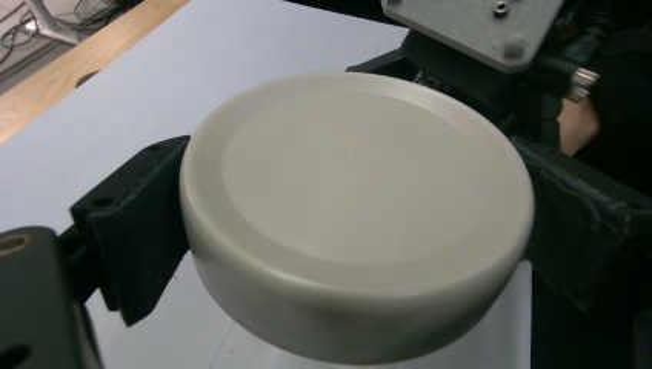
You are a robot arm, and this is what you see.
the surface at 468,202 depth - 7 cm
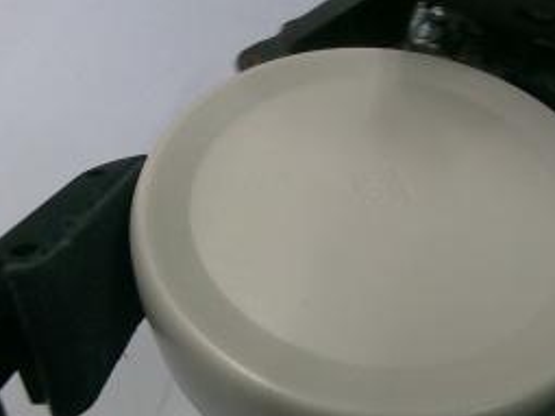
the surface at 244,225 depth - 8 cm
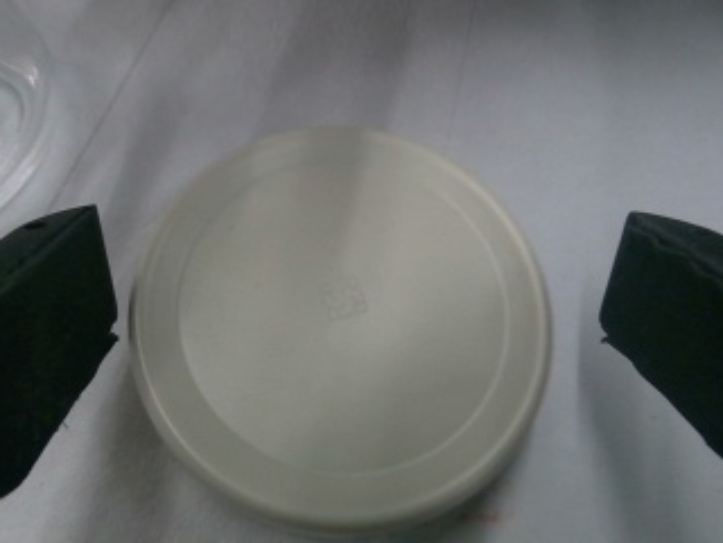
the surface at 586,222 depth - 14 cm
